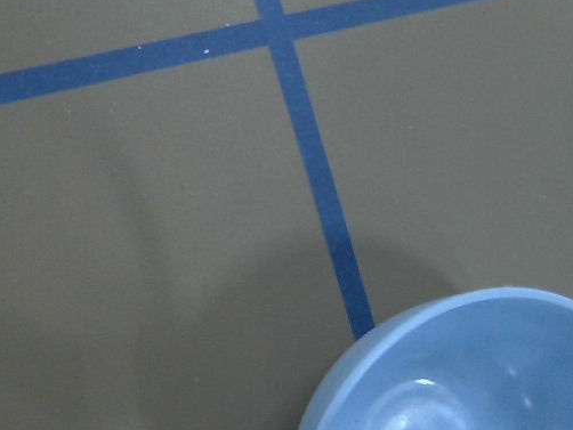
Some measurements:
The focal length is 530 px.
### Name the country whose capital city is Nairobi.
Nairobi is the capital of Kenya.

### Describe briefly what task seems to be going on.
Possibly moving above or toward a bowl

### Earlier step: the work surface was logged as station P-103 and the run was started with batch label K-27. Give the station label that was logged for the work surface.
The work surface was logged as station P-103.

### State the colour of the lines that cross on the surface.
Dark blue

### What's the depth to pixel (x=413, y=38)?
I'd estimate 8.7 in.

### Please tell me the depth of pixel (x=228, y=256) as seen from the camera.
7.6 in or so.

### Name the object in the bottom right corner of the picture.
It is a light blue bowl.

